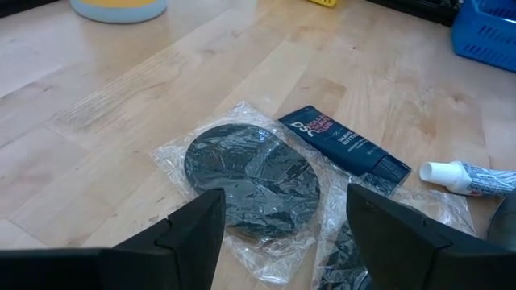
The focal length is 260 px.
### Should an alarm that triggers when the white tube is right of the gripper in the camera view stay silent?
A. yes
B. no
B

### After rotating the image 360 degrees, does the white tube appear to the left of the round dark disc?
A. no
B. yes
A

